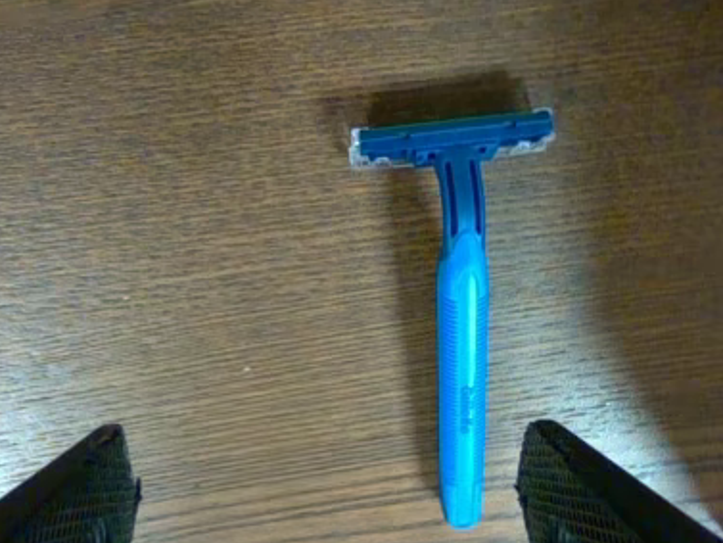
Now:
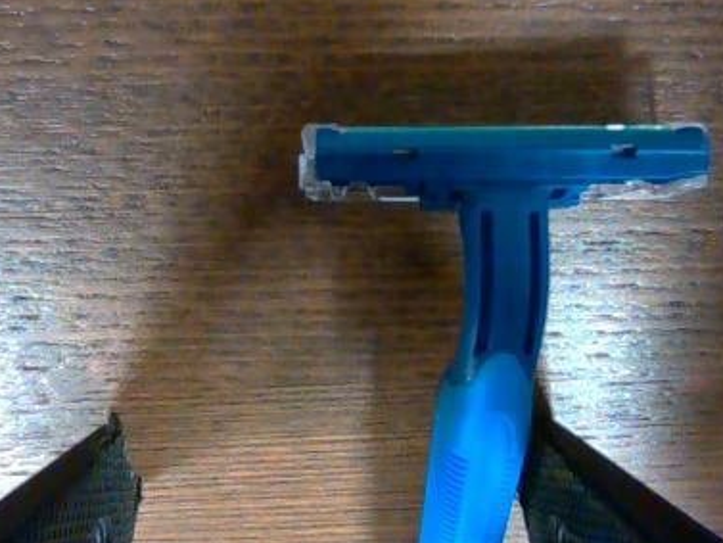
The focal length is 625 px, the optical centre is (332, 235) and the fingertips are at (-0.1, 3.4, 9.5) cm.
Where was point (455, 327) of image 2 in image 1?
[442, 241]
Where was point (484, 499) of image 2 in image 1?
[470, 326]
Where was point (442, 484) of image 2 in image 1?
[445, 324]
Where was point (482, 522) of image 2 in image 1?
[472, 341]
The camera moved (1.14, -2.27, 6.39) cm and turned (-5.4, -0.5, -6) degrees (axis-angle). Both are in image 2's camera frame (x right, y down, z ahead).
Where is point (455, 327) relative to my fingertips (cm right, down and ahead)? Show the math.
In image 1: (442, 241)
Lens distortion: small
Without the rotation = (442, 241) rotated by (5.4, 0.5, 6) degrees = (450, 194)
Disparity in y = 194 - 327 = -133 px
Pixels from centre = 194 - 235 = -41 px
Depth = (focal length * move down - pixels from centre * move ahead) / disparity = (625 * (-2.27) - (-41) * 6.39) / (-133) = (-1418.75 - (-261.99)) / (-133) = -1156.76 / (-133) = 8.7 cm
Right of the camera = (x - centre x) * depth / focal length = (455 - 332) * 8.7 / 625 = 1.7 cm
Down from the camera = (y - centre y) * depth / focal length = (327 - 235) * 8.7 / 625 = 1.3 cm
Offset = (right, down, depth) - fingertips = (1.7, 1.3, 8.7) - (-0.1, 3.4, 9.5) = (1.8, -2.1, -0.8) cm
Would closing now pinch that exact spot? no
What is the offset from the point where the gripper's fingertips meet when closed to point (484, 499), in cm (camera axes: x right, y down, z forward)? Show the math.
In image 1: (470, 326)
Lens distortion: small
Without the rotation = (470, 326) rotated by (5.4, 0.5, 6) degrees = (467, 281)
Disparity in y = 281 - 499 = -218 px
Pixels from centre = 281 - 235 = 46 px
Depth = (focal length * move down - pixels from centre * move ahead) / disparity = (625 * (-2.27) - 46 * 6.39) / (-218) = (-1418.75 - 293.94) / (-218) = -1712.69 / (-218) = 7.9 cm
Right of the camera = (x - centre x) * depth / focal length = (484 - 332) * 7.9 / 625 = 1.9 cm
Down from the camera = (y - centre y) * depth / focal length = (499 - 235) * 7.9 / 625 = 3.3 cm
Offset = (right, down, depth) - fingertips = (1.9, 3.3, 7.9) - (-0.1, 3.4, 9.5) = (2.0, -0.1, -1.6) cm
Would closing now pinch that exact spot? maybe
